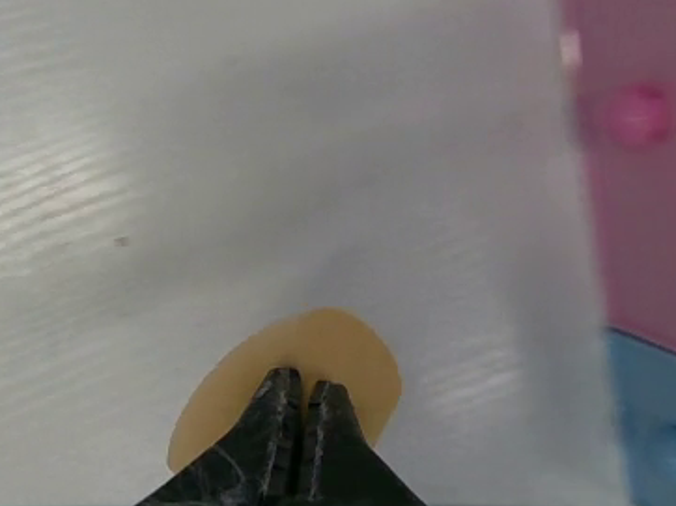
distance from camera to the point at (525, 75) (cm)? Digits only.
25.2
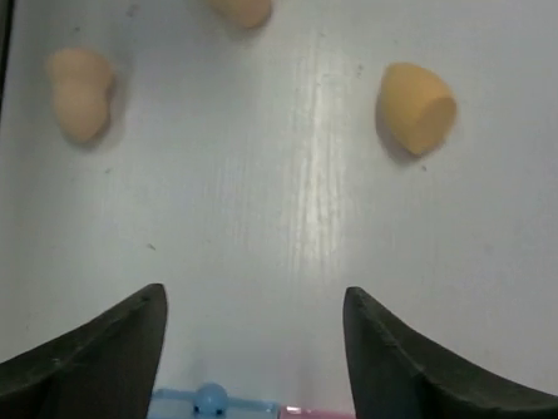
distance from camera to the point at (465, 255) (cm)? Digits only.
30.4
